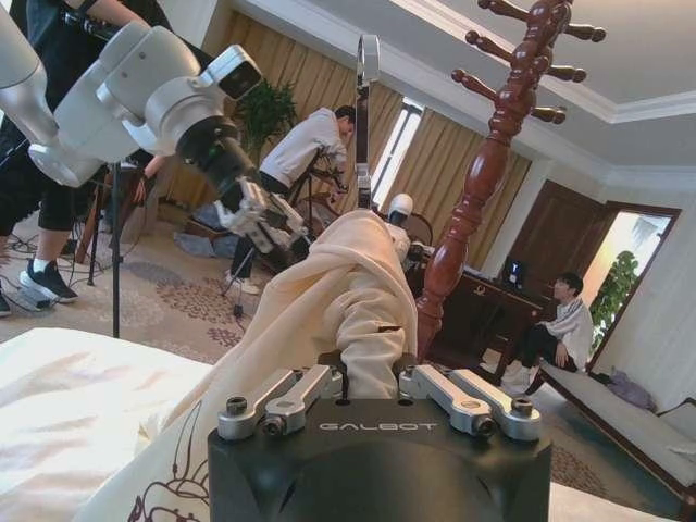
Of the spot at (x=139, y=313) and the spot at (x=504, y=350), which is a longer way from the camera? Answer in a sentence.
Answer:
In this photo, of the spot at (x=139, y=313) and the spot at (x=504, y=350), the more distant one is the spot at (x=504, y=350).
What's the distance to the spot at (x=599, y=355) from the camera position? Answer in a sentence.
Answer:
From where the picture was taken, the spot at (x=599, y=355) is about 4.19 meters away.
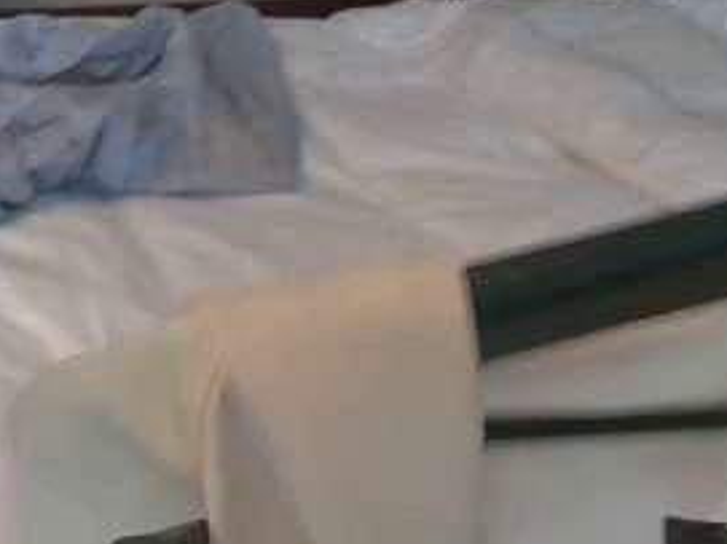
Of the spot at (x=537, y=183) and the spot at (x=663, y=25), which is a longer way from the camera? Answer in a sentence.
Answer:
In this photo, of the spot at (x=537, y=183) and the spot at (x=663, y=25), the more distant one is the spot at (x=663, y=25).
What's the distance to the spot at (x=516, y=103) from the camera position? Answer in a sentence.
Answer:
From where the picture was taken, the spot at (x=516, y=103) is about 1.42 meters away.
